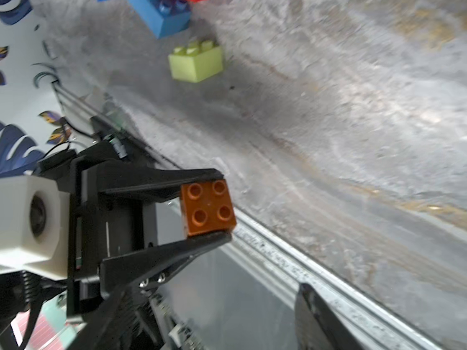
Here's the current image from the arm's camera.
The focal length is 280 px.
Right or left: which way to slide the gripper toward the square lime green brick seen at <195, 62>?
left

Right or left: which way to slide the gripper toward the blue lego brick seen at <164, 11>?
left

How far must the end effector move forward until its tips are level with the blue lego brick seen at <164, 11>? Use inches.
7

